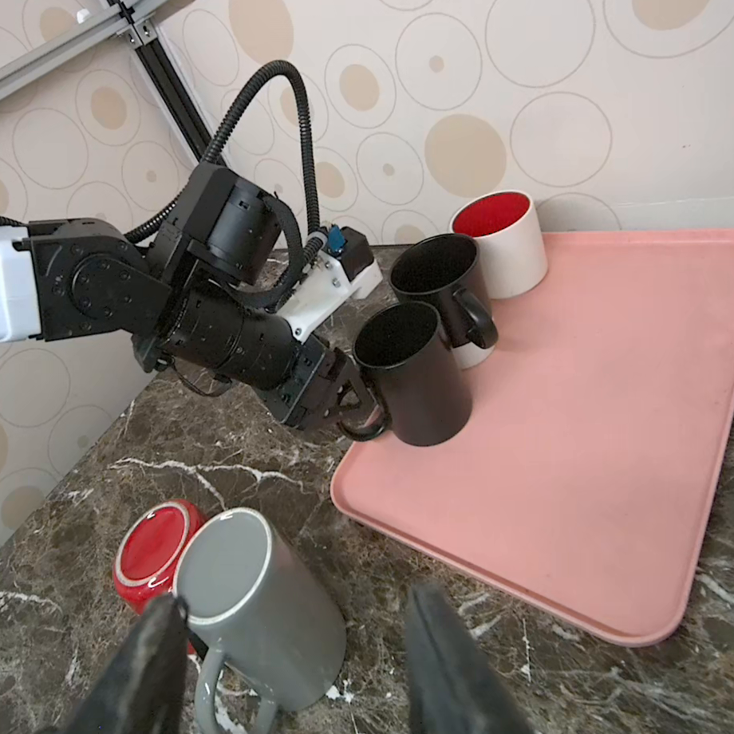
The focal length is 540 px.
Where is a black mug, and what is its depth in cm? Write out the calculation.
Location: (420, 420)
Edge pixels: (372, 391), (454, 359)
Apparent size = √((454 - 372)² + (391 - 359)²) = 88 px
Physical size ≈ 7.2 cm
Distance = focal length · physical size / apparent size = 540 · 7.2 / 88 = 44.2 cm
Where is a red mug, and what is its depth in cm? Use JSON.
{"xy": [160, 533], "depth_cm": 43.5}
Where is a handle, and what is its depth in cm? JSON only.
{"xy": [484, 330], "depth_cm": 45.6}
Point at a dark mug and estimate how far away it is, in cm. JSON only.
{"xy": [447, 254], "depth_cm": 52.5}
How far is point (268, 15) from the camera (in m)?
0.698
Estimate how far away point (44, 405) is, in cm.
76.8
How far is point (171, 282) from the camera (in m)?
0.343
